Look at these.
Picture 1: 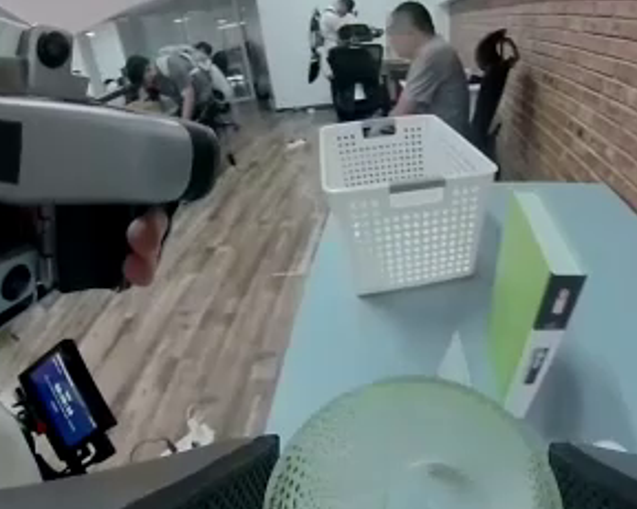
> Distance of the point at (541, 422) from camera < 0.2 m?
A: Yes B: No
B
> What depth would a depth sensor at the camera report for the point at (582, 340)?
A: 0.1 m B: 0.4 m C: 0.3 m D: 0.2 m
B
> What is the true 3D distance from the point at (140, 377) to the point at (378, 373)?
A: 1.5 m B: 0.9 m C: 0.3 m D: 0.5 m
A
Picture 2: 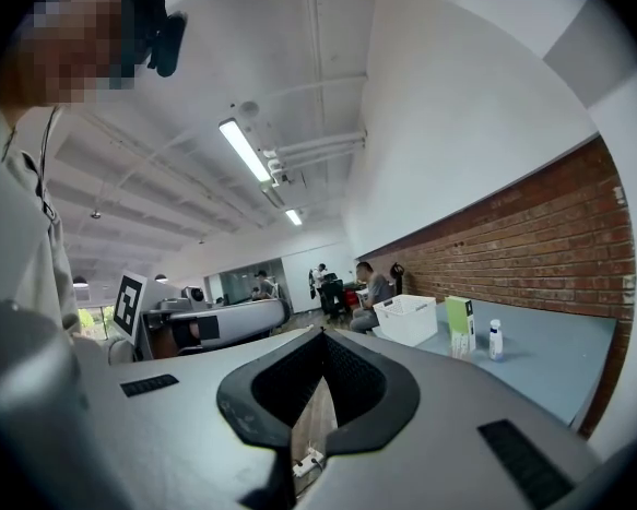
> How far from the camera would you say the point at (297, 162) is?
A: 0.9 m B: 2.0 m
B
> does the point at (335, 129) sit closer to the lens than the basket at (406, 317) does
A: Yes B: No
B
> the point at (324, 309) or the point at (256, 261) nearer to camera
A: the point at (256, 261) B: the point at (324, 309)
B
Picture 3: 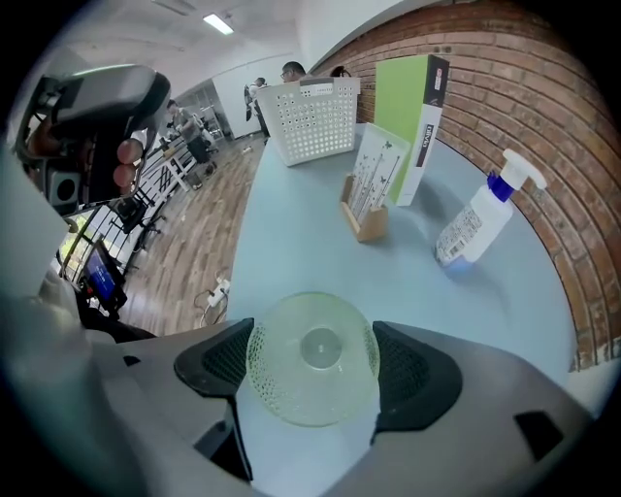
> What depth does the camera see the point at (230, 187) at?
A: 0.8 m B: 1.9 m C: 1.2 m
B
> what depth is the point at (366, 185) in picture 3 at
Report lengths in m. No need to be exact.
0.2 m
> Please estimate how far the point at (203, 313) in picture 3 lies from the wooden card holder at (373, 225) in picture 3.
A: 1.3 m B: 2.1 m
A
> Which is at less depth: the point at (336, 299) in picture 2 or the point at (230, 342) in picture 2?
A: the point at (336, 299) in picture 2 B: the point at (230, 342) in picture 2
B
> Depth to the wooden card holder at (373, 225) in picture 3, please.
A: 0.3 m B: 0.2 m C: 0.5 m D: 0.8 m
B
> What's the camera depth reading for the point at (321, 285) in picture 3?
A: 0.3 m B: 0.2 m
B
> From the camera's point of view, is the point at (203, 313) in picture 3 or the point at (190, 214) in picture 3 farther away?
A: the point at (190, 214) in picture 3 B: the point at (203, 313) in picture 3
A
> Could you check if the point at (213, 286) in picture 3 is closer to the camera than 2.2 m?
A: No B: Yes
B
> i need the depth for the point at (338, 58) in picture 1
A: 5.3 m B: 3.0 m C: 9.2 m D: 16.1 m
B
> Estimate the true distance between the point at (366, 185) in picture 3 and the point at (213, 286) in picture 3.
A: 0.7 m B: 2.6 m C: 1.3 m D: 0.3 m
C
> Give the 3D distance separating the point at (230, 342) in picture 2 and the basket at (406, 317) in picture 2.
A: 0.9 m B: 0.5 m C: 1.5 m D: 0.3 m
A
